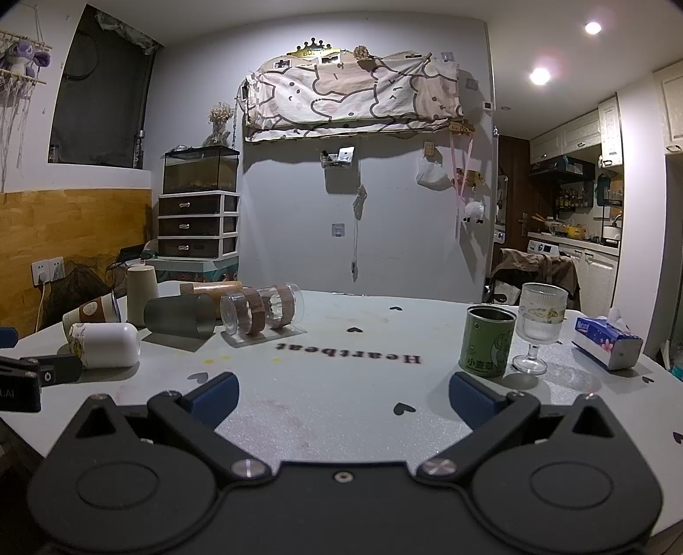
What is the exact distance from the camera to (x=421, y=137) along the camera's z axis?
1262 mm

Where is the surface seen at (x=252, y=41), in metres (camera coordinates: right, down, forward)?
(-0.449, -1.192, 1.281)

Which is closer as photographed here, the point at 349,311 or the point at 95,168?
the point at 349,311

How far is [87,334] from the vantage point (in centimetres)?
33.0

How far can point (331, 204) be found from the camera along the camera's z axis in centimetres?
138.4

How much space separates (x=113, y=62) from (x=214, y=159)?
892 millimetres

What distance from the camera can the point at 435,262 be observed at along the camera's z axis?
53.41 inches

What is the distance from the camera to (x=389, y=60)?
47.33 inches

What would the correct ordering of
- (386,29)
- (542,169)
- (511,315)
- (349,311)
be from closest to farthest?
(511,315)
(349,311)
(386,29)
(542,169)

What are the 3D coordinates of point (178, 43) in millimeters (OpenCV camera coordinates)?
(-930, -1355, 1328)

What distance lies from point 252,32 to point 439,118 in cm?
104.3

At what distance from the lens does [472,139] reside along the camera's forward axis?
121.8 centimetres

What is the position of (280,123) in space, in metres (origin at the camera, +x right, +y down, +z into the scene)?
(-0.266, -0.680, 1.302)

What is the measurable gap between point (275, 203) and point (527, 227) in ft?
9.450

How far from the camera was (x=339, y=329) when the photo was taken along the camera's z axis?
573 mm

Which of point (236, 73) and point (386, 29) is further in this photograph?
point (236, 73)

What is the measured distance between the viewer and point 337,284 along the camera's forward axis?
4.735 ft

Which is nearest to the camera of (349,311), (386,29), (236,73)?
(349,311)

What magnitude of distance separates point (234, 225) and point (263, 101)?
0.588 meters

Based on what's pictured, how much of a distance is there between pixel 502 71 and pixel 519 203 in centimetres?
184.1

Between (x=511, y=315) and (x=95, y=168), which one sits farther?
(x=95, y=168)

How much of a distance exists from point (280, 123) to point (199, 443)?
145.0 cm

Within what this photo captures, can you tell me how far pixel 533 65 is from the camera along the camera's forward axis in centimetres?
139.9
